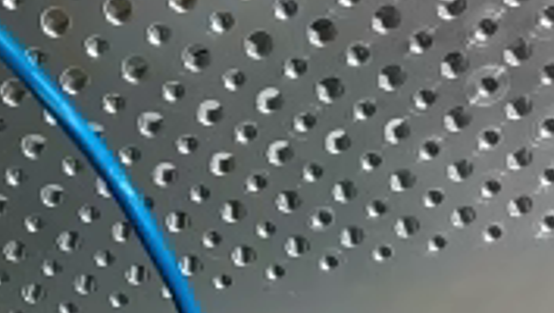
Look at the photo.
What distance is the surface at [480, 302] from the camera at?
Looking through the camera, the surface at [480, 302] is about 36.3 cm away.
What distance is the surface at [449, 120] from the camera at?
Looking through the camera, the surface at [449, 120] is about 32.4 cm away.
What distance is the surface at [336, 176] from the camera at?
Looking through the camera, the surface at [336, 176] is about 32.9 cm away.
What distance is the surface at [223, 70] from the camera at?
Looking through the camera, the surface at [223, 70] is about 30.5 cm away.
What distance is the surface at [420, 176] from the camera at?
Looking through the camera, the surface at [420, 176] is about 33.1 cm away.
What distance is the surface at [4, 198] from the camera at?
Looking through the camera, the surface at [4, 198] is about 32.4 cm away.
